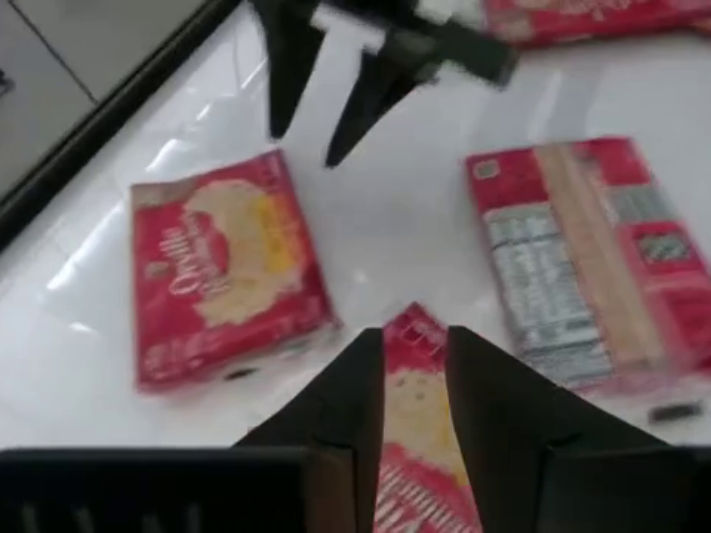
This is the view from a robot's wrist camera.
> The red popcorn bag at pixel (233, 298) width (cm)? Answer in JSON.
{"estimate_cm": 10.6}
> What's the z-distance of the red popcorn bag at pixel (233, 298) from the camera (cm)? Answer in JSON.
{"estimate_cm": 26.8}
